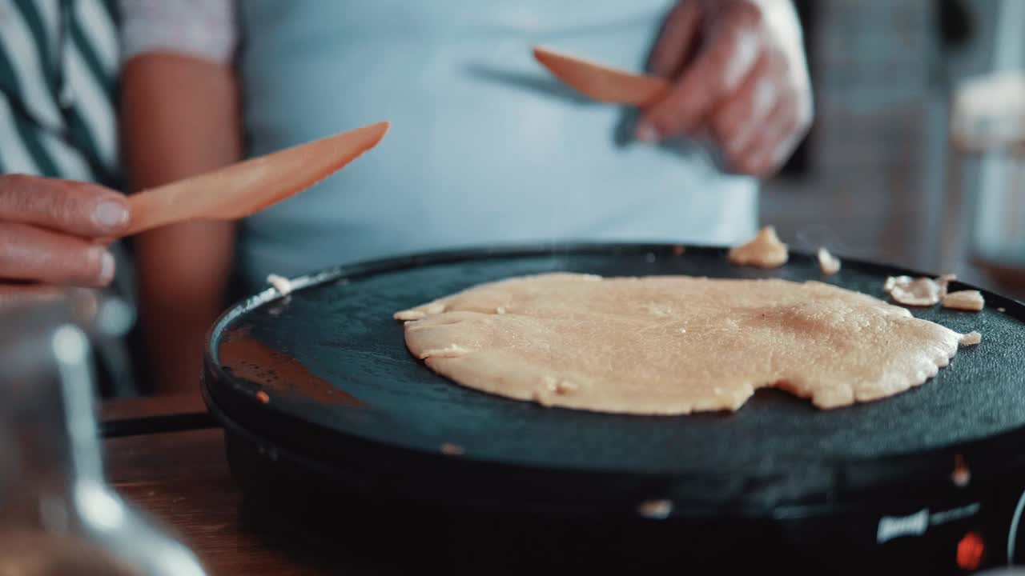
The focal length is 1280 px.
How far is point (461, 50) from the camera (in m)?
0.73
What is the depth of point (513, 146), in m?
0.74
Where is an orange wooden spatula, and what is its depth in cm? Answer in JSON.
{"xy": [250, 182], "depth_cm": 54.1}
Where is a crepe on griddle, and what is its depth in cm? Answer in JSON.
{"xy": [674, 343], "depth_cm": 49.2}
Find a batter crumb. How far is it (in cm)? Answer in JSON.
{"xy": [761, 250], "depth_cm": 62.6}
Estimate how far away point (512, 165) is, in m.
0.74
